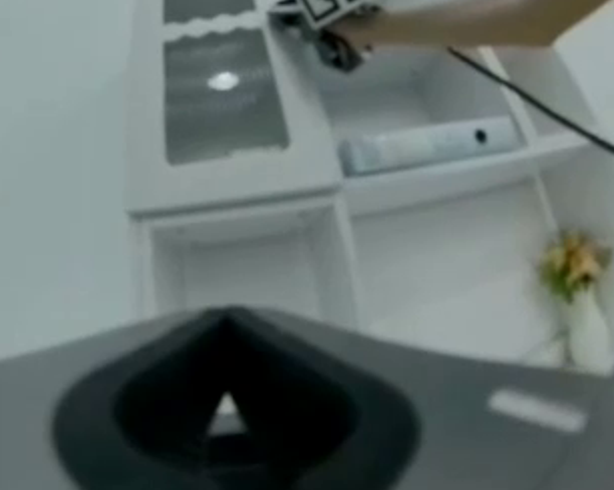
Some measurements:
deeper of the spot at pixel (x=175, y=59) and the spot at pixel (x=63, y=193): the spot at pixel (x=63, y=193)
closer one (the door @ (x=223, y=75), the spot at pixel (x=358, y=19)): the spot at pixel (x=358, y=19)
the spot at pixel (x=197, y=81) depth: 395 mm
